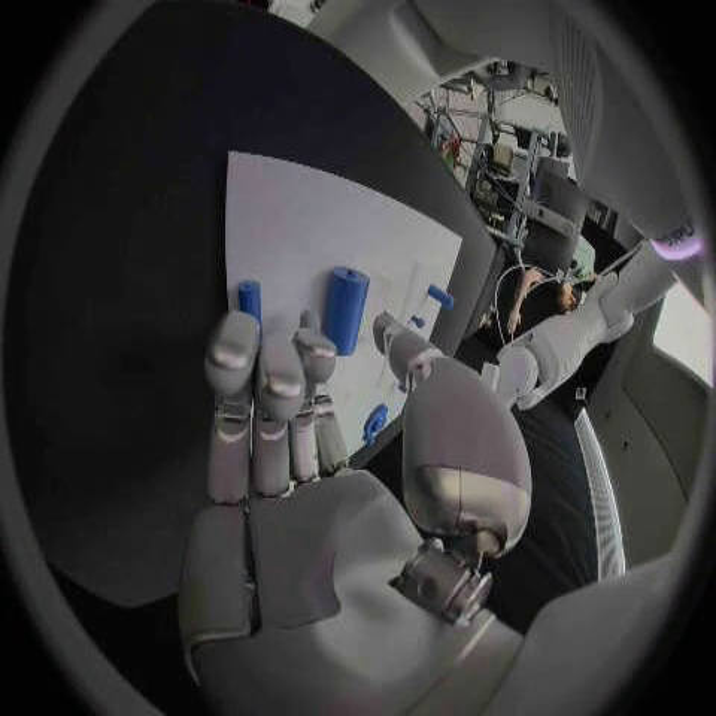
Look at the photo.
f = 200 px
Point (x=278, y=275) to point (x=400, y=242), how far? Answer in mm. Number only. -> 133
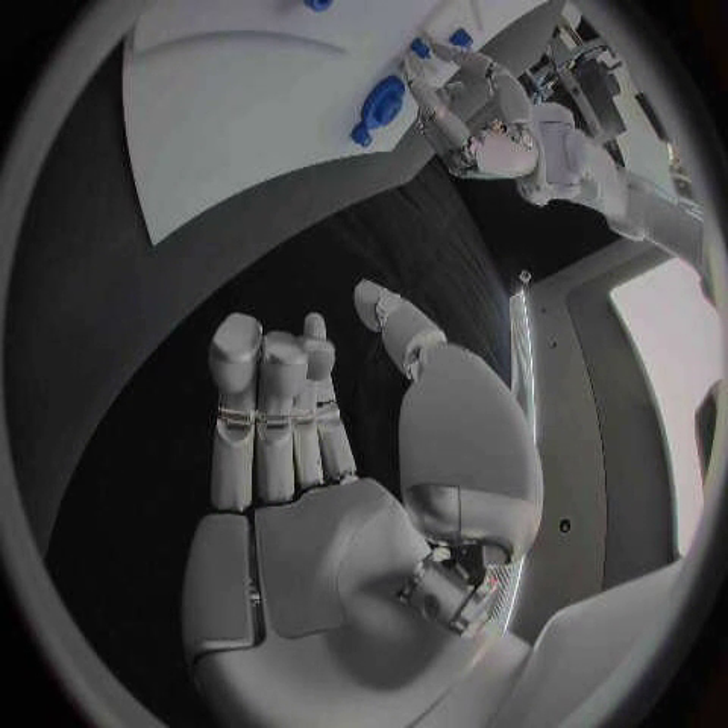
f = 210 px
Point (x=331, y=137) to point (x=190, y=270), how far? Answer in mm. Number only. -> 191
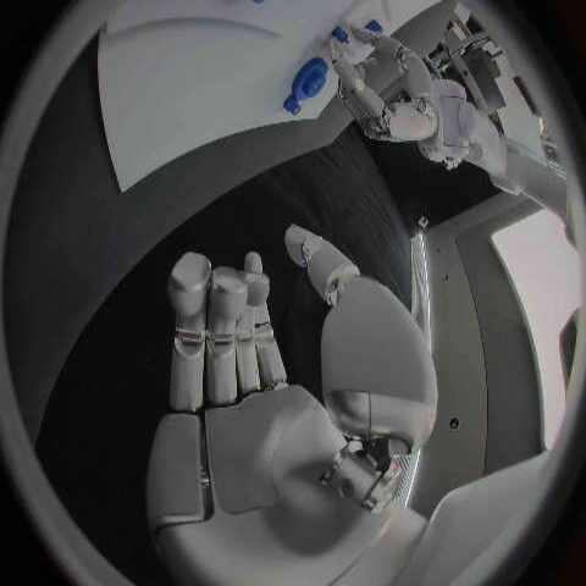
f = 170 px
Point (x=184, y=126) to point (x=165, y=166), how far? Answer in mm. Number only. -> 49
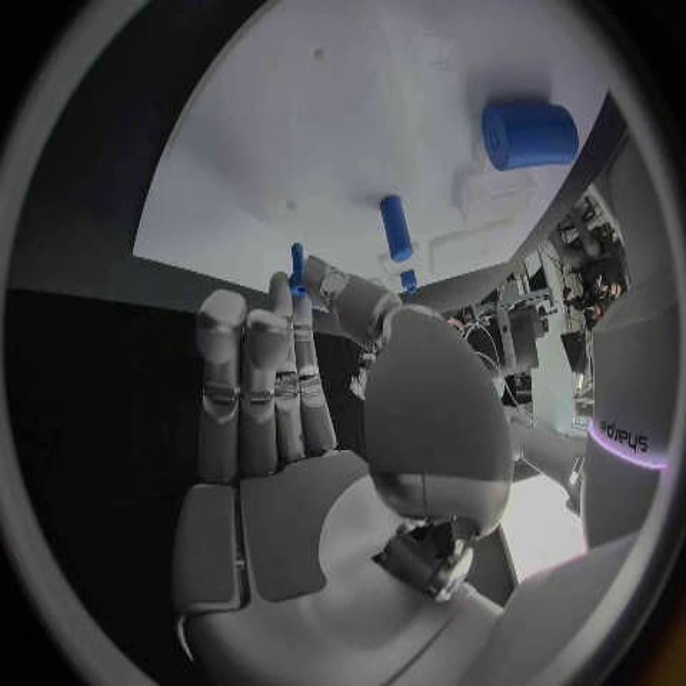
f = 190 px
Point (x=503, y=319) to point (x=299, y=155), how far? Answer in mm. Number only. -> 1508
